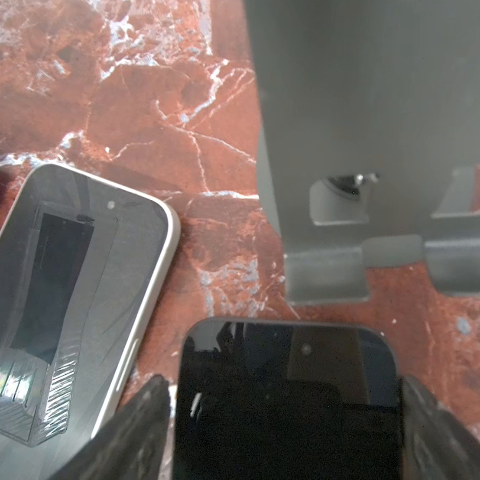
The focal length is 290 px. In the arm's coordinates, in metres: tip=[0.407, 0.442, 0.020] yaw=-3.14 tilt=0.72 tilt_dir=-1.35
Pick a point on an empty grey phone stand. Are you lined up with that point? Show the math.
Empty grey phone stand: at (413, 117)
Spot straight below the gripper: (274, 389)
Gap right in the picture ≈ 0.034 m
Gap up in the picture ≈ 0.054 m
Picture right, in the arm's axes = (cos(yaw), sin(yaw)) = (cos(-3.14), sin(-3.14)) = (-1.000, -0.002)
Picture up, in the arm's axes = (-sin(yaw), cos(yaw)) = (0.002, -1.000)
Move = gap right × picture right + gap up × picture up = 0.034 × (-1.000, -0.002) + 0.054 × (0.002, -1.000) = (-0.034, -0.054) m
Goal = tip + move = (0.407, 0.442) + (-0.034, -0.054) = (0.373, 0.388) m
Length of the move = √((-0.034)² + (-0.054)²) = 0.064 m
Lined up (within 0.02 m)? 0.064 ≥ 0.02, so no
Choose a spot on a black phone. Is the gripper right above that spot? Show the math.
Black phone: at (287, 410)
Spot straight below the gripper: (274, 389)
Gap right in the picture ≈ 0.004 m
Gap up in the picture ≈ -0.006 m
Picture right, in the arm's axes = (cos(yaw), sin(yaw)) = (cos(-3.14), sin(-3.14)) = (-1.000, -0.002)
Picture up, in the arm's axes = (-sin(yaw), cos(yaw)) = (0.002, -1.000)
Move = gap right × picture right + gap up × picture up = 0.004 × (-1.000, -0.002) + (-0.006) × (0.002, -1.000) = (-0.004, 0.006) m
Goal = tip + move = (0.407, 0.442) + (-0.004, 0.006) = (0.403, 0.448) m
Length of the move = √((-0.004)² + 0.006²) = 0.007 m
Lined up (within 0.02 m)? 0.007 < 0.02, so yes
